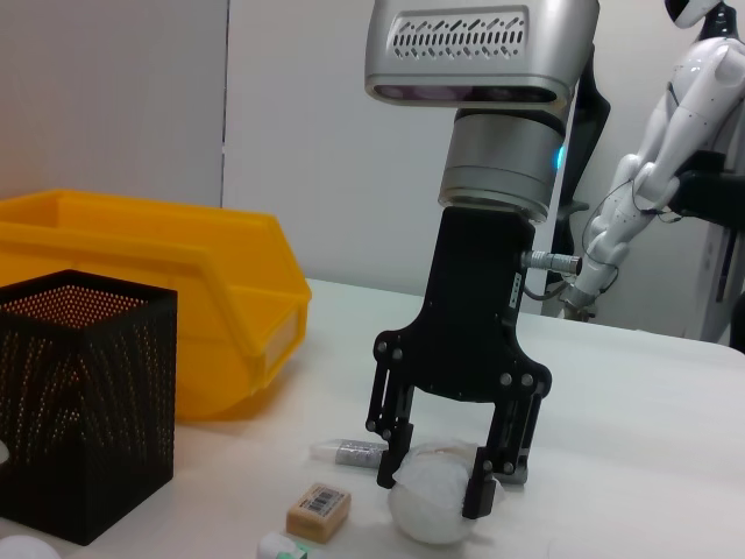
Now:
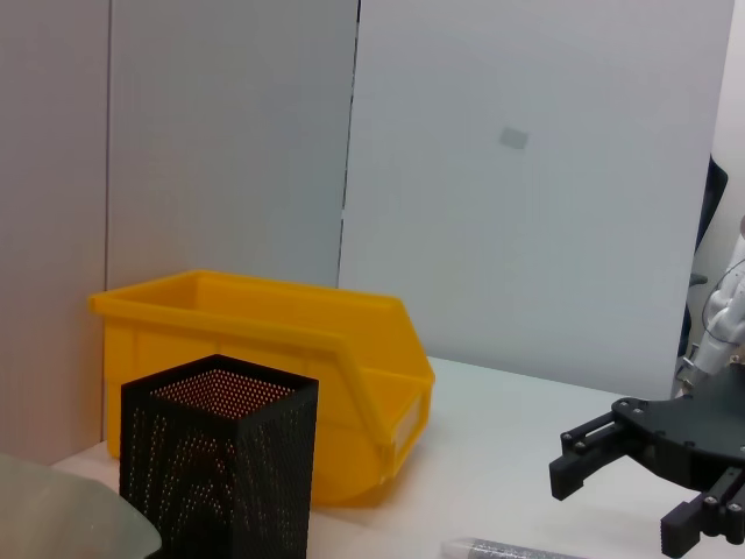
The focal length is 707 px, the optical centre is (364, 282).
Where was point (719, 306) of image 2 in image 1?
[599, 231]
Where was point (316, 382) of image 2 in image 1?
[173, 293]
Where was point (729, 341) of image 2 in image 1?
[606, 263]
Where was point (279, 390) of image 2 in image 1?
[135, 303]
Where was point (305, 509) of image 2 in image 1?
[169, 419]
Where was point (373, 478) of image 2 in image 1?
[243, 389]
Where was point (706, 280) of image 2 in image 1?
[587, 206]
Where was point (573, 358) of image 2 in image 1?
hidden
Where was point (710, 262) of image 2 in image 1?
[591, 189]
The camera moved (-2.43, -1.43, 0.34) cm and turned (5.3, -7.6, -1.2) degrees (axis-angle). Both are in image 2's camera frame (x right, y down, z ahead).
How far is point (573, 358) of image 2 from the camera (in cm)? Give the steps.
Same point in image 1: hidden, so can't triangulate
Estimated depth ≈ 82.0 cm
